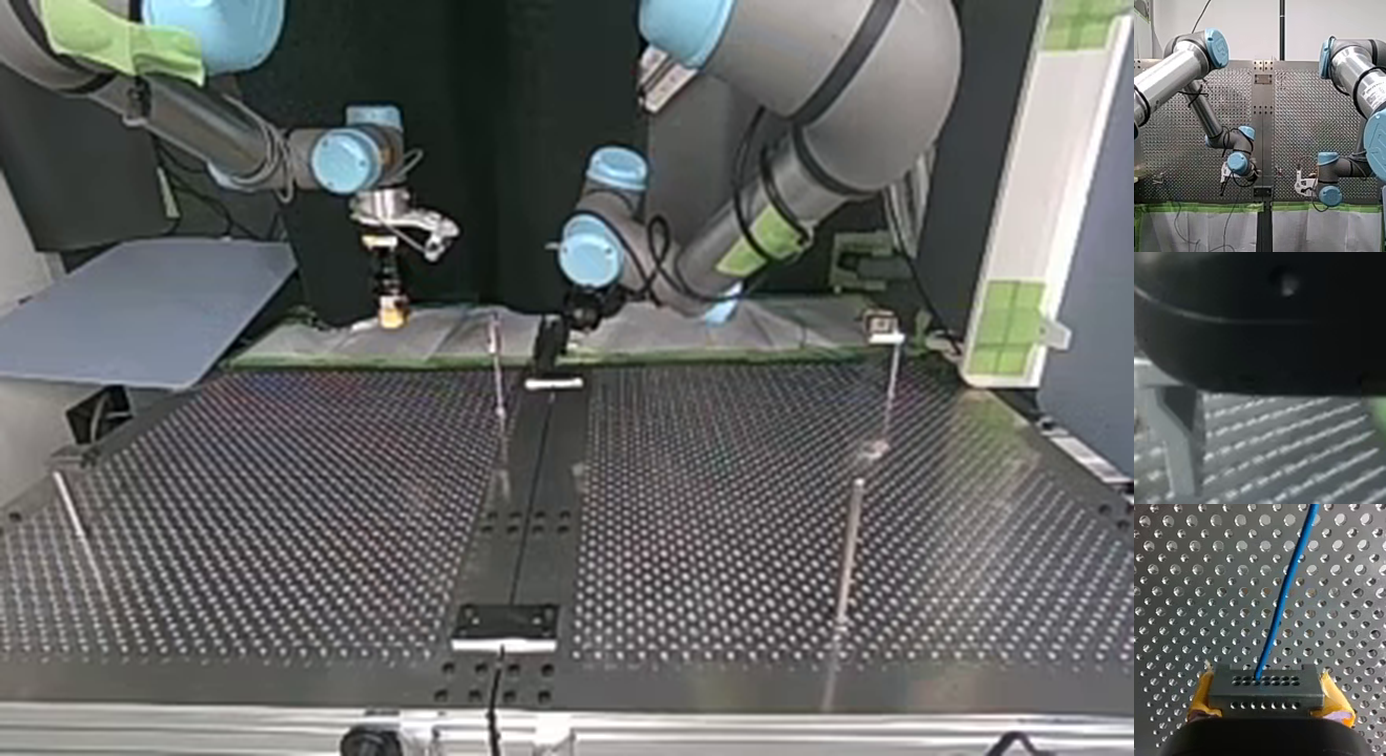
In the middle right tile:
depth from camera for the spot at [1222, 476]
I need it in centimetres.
about 35 centimetres
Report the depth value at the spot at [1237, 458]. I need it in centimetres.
about 37 centimetres
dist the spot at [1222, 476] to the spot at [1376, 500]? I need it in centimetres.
about 10 centimetres
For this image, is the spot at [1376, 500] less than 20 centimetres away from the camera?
no
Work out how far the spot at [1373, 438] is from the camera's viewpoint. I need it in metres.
about 0.46 metres
